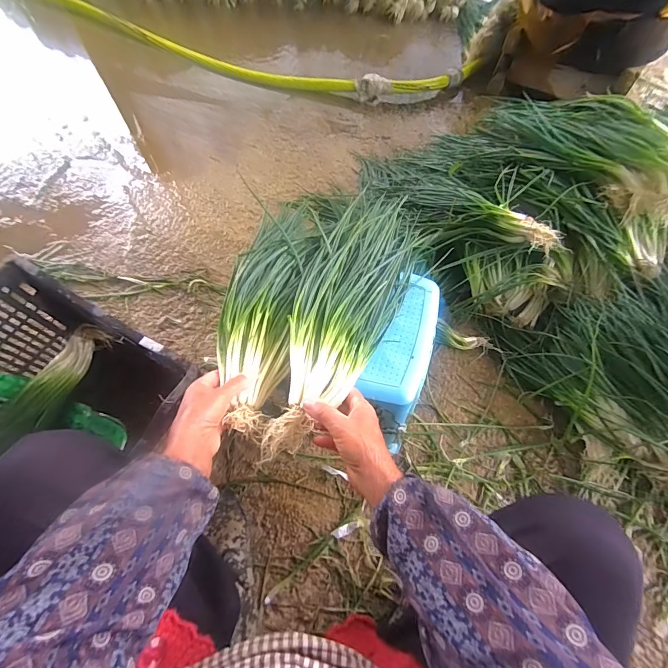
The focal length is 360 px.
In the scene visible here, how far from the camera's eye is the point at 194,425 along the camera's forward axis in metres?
0.38

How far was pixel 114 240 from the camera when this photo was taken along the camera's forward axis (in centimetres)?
89.1

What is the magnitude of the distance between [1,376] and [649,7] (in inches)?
61.67

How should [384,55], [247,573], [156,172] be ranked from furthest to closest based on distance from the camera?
[384,55], [156,172], [247,573]

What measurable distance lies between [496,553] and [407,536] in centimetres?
7.1

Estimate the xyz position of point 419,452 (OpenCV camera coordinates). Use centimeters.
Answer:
(16.2, 22.5, 69.1)

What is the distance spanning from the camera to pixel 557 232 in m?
0.67

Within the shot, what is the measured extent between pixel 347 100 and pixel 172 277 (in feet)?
2.53

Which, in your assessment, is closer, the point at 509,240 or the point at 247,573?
the point at 247,573

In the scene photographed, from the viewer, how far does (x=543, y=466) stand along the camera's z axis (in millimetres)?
681

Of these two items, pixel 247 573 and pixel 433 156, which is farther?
pixel 433 156

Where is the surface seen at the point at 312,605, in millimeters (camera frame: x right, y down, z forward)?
(-34, 443, 591)

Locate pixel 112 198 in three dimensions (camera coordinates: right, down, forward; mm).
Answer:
(-575, -351, 942)

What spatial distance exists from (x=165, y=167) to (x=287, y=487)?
2.870 feet

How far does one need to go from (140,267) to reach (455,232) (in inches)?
28.27

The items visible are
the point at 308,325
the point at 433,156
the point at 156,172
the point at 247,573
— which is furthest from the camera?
the point at 156,172

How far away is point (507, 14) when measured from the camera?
108.2 centimetres

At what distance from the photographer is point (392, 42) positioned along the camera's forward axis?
4.596 feet

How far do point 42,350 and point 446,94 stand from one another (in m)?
1.32

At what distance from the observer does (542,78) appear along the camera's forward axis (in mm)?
1058

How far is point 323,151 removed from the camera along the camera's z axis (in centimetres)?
103.7

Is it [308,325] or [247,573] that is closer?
[308,325]

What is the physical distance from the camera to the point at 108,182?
967mm
